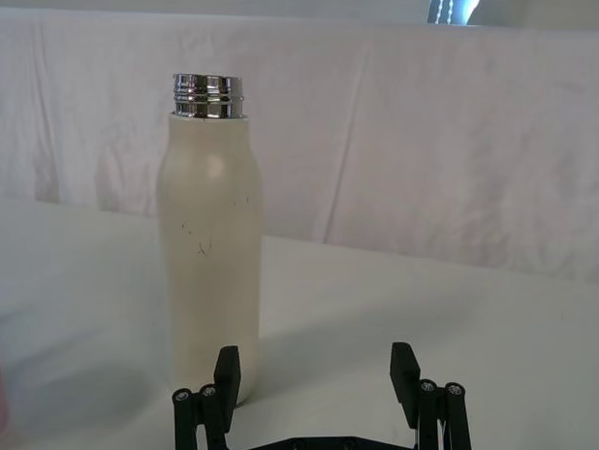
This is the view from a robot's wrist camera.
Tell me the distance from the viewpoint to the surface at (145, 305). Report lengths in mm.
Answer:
396 millimetres
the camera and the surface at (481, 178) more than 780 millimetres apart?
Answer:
No
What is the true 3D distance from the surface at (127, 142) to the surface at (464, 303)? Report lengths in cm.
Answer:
58.2 centimetres
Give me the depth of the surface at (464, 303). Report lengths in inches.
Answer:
17.3 inches
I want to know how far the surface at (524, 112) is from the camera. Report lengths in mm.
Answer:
505 millimetres
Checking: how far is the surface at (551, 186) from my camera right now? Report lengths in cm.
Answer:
52.9 centimetres
